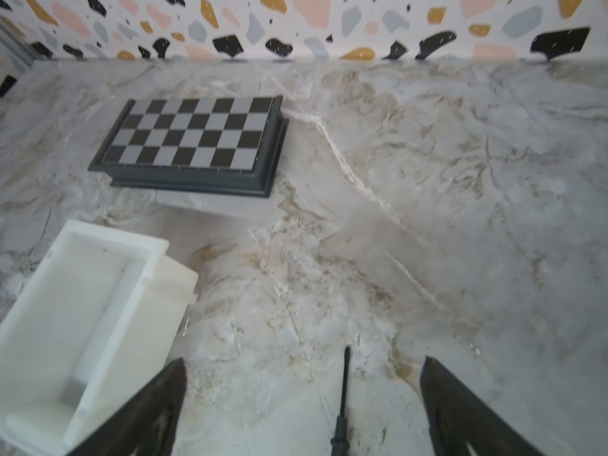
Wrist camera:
| farther from camera (the spot at (551, 310) vs the spot at (494, 57)) | spot at (494, 57) |
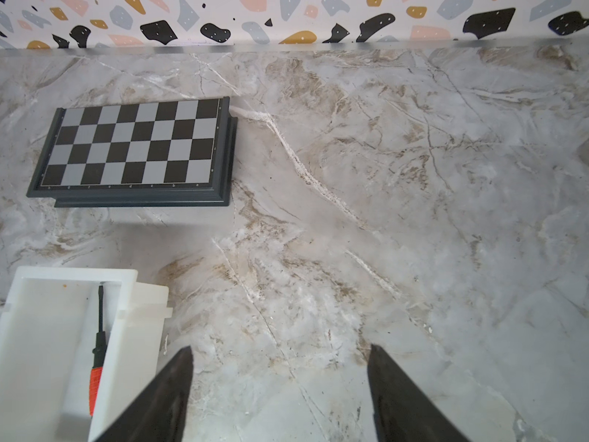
| farther from camera (the spot at (256, 69) vs the spot at (317, 226)) | spot at (256, 69) |
